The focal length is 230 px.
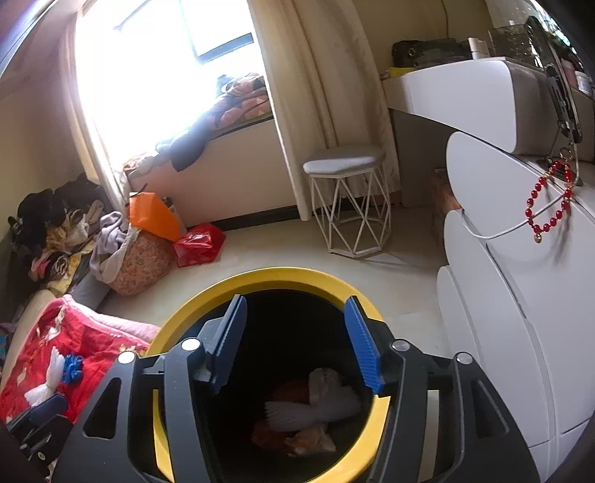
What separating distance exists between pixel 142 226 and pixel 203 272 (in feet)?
1.69

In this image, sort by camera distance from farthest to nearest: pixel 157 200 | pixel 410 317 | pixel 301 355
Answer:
pixel 157 200 → pixel 410 317 → pixel 301 355

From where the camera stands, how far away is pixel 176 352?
0.228 feet

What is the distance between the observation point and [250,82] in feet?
3.27

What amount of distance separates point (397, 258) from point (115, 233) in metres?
1.64

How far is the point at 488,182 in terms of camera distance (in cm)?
27.4

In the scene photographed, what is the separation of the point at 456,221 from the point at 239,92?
3.960 feet

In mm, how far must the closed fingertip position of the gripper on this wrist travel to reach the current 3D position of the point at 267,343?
213

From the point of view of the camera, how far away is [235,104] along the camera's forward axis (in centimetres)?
106.6

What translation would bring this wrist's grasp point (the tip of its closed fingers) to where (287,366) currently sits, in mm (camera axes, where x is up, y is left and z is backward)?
(-166, 15, -210)

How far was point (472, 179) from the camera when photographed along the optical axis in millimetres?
331

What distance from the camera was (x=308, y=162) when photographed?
923mm

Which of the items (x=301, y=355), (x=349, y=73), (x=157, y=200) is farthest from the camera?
(x=157, y=200)

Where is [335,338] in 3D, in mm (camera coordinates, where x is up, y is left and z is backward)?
(-119, -50, -270)

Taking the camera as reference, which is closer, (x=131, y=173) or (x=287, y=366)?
(x=287, y=366)

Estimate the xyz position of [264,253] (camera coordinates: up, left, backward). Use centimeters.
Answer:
(-5.2, 17.5, -125.9)

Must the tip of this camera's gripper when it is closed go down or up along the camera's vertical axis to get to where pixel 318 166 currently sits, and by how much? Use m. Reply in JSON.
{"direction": "up", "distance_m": 0.337}

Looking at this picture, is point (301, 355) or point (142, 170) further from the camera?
point (142, 170)

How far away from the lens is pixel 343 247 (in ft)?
3.54

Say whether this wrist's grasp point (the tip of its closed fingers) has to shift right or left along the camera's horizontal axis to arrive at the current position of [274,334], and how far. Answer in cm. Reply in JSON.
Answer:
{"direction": "left", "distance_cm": 3.1}

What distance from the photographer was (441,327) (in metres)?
0.62

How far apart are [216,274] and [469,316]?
1.19 m

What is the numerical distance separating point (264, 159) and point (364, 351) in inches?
50.77

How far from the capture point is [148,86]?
4.900 ft

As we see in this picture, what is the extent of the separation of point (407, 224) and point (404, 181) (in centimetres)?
23.6

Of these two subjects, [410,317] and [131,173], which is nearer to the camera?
[410,317]

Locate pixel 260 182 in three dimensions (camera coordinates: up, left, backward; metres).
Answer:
(0.377, 0.217, -1.342)
